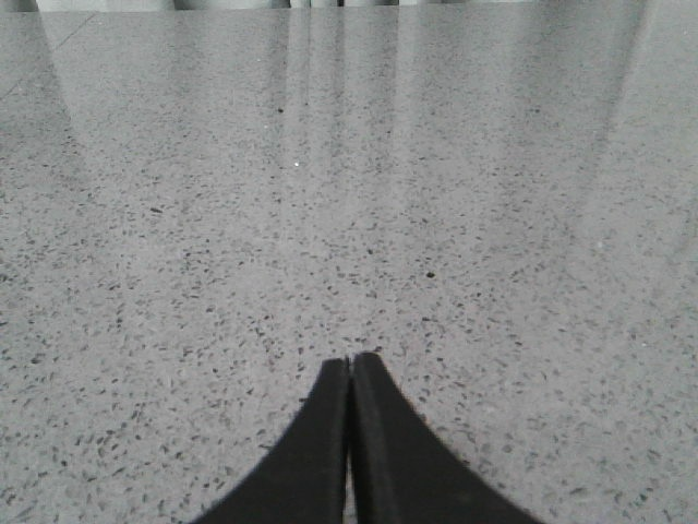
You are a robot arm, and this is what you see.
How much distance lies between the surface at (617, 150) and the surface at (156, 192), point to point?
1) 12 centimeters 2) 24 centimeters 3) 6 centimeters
2)
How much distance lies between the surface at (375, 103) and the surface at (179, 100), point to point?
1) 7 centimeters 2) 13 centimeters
2)
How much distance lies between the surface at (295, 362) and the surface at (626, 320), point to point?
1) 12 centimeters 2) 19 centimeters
1)
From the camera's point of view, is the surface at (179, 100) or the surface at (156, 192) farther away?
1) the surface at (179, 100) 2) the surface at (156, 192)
1)
